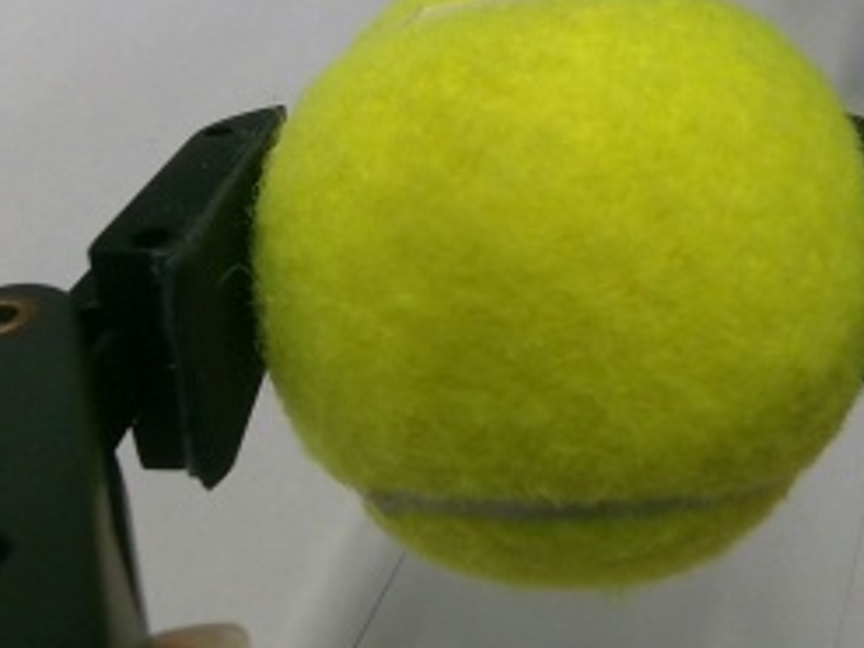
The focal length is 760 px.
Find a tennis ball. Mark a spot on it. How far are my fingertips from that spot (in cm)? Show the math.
Where the fingertips would meet: at (530, 194), depth: about 10.8 cm
Tennis ball: at (564, 253), depth: about 6.8 cm
Ahead = object depth - fingertip depth = 6.8 - 10.8 = -4.0 cm
Right of the fingertips: about 0.1 cm
Down from the fingertips: about 0.7 cm
Total distance = sqrt(ahead^2 + right^2 + down^2) = sqrt((-4.0)^2 + 0.1^2 + 0.7^2) = 4.1 cm
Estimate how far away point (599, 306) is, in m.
0.068
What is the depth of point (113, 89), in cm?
20.9
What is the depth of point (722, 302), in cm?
6.9
